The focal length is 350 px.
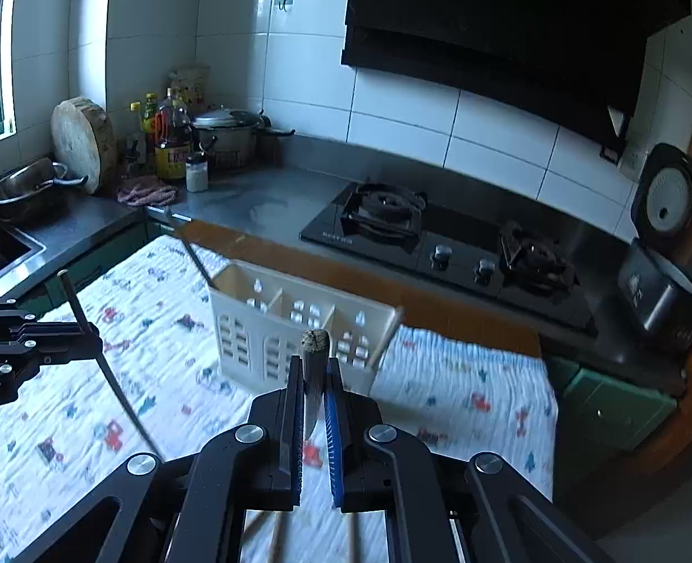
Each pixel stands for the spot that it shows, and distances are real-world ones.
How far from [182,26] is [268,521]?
1.429 metres

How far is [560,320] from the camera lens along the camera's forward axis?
673 millimetres

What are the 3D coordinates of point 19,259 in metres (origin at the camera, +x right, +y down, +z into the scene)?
(-0.734, -0.051, 0.521)

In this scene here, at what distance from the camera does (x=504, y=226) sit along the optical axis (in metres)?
0.923

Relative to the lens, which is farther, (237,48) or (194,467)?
(237,48)

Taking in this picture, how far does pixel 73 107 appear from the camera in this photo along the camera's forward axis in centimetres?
62.9

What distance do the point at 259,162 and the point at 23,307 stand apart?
90.3cm

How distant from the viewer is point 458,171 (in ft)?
3.375

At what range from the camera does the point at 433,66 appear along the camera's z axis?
2.717ft

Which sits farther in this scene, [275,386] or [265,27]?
[265,27]

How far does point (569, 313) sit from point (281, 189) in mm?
847

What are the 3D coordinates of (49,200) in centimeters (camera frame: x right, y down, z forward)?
(-83.4, -23.5, 69.4)

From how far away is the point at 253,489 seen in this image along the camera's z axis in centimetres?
6.1

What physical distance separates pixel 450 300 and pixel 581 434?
0.544m

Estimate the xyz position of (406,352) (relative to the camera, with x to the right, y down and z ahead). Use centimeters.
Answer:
(9.2, 10.6, 50.5)

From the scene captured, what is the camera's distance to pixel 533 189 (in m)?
0.967

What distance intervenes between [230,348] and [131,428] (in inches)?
6.19

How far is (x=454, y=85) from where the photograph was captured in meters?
0.839

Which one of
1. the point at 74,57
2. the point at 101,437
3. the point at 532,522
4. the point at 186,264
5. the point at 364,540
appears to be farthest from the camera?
the point at 74,57

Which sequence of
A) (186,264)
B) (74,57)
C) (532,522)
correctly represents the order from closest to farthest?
(532,522) → (186,264) → (74,57)

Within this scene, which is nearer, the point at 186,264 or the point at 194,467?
the point at 194,467

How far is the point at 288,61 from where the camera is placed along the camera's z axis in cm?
98.8

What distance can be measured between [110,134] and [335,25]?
0.754 metres
